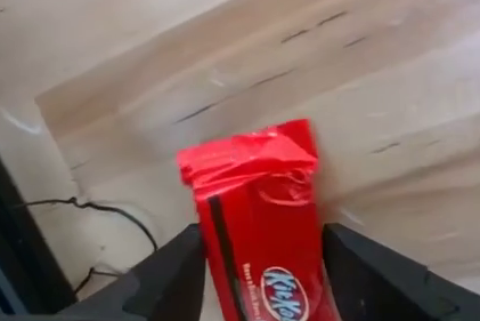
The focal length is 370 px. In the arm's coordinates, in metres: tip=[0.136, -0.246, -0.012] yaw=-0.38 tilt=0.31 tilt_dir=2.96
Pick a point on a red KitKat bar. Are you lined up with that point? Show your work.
Red KitKat bar: pixel (259, 240)
Going straight down, the gripper lands at: (268, 239)
Gap right in the picture ≈ 0.002 m
Gap up in the picture ≈ 0.012 m
Picture right, in the arm's axes = (cos(yaw), sin(yaw)) = (cos(-0.38), sin(-0.38)) = (0.929, -0.371)
Picture up, in the arm's axes = (-sin(yaw), cos(yaw)) = (0.371, 0.929)
Move = gap right * picture right + gap up * picture up = 0.002 * (0.929, -0.371) + 0.012 * (0.371, 0.929) = (0.006, 0.010) m
Goal = tip + move = (0.136, -0.246) + (0.006, 0.010) = (0.142, -0.236) m
Distance to move = sqrt(0.006^2 + 0.010^2) = 0.012 m
Lined up (within 0.02 m)? 0.012 < 0.02, so yes
